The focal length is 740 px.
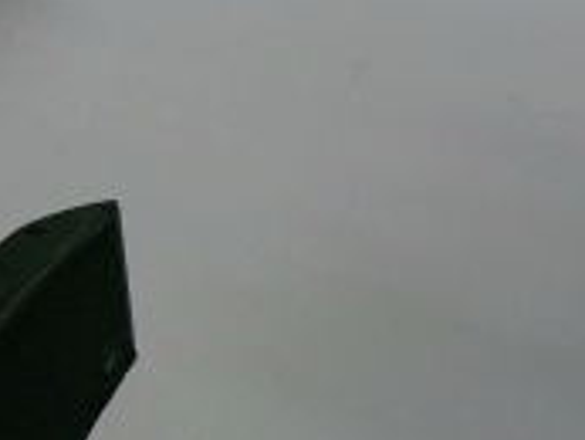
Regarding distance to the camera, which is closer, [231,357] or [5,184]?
[231,357]

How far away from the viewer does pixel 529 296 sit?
19.5 centimetres

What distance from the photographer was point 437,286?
0.20 meters

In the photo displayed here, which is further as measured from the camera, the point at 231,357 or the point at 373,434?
the point at 231,357

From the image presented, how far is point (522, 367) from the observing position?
0.18m

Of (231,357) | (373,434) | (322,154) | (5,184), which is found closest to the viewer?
(373,434)

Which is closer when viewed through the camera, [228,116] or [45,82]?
[228,116]

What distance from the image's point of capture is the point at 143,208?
0.24m

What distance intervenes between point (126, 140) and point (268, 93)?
0.170 feet

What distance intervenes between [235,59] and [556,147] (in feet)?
0.41

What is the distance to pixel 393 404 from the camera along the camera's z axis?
186 millimetres

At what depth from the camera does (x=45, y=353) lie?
0.257ft

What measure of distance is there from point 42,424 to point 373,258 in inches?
5.66

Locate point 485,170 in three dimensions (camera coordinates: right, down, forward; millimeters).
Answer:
(60, -15, 224)

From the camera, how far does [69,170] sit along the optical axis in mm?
260

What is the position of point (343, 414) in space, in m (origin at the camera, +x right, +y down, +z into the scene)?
(0.013, 0.049, 0.188)

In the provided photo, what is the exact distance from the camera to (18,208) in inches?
9.98

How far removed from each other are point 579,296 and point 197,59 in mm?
166

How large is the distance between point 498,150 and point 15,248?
0.572 ft

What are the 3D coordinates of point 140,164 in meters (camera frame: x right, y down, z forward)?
(-0.050, -0.019, 0.255)

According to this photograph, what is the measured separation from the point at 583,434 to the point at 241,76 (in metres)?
0.17

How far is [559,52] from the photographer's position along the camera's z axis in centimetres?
24.8

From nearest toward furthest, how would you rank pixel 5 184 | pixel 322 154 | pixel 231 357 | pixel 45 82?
pixel 231 357 → pixel 322 154 → pixel 5 184 → pixel 45 82
